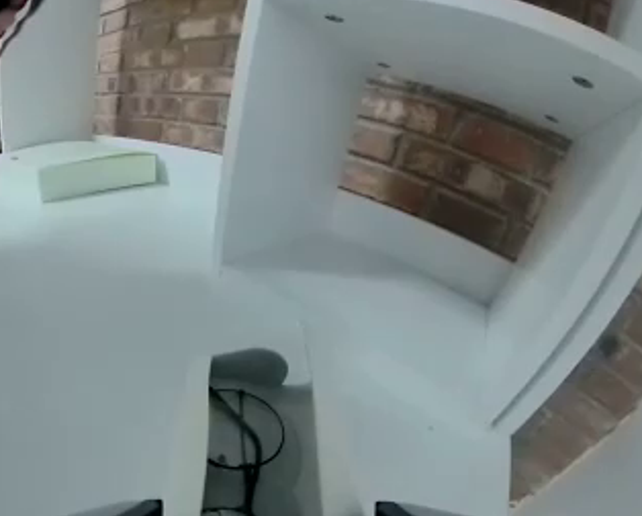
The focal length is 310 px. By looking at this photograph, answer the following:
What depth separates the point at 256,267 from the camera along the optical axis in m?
0.319

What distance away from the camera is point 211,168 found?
56.8cm

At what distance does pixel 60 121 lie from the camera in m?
0.619

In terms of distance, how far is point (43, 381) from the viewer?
128 mm

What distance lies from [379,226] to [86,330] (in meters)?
0.388

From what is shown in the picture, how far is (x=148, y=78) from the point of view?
0.682 meters

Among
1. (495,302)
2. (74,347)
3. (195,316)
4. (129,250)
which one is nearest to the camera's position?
(74,347)

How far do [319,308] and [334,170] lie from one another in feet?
0.780

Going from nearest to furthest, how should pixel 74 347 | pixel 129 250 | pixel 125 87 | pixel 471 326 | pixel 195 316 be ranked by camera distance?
pixel 74 347 → pixel 195 316 → pixel 129 250 → pixel 471 326 → pixel 125 87

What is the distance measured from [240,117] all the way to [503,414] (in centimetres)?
30.4

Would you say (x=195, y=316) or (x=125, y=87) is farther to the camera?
(x=125, y=87)

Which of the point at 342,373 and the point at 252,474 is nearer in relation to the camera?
the point at 252,474

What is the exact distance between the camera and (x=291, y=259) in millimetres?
359

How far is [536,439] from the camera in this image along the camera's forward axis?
476 millimetres

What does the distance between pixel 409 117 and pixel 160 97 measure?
1.847 ft

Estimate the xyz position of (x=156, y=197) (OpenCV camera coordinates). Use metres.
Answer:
(-0.274, -0.116, 0.498)

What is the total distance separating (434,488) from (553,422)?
20.07 inches

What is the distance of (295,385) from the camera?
0.183 metres

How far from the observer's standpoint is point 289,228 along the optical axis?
389 mm

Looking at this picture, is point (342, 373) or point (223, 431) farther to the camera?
point (342, 373)

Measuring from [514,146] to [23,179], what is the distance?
0.760 m

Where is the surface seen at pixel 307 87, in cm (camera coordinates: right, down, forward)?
(-0.9, -17.3, 31.4)

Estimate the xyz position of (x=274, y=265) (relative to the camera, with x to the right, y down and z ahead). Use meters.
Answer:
(-0.049, 0.007, 0.334)
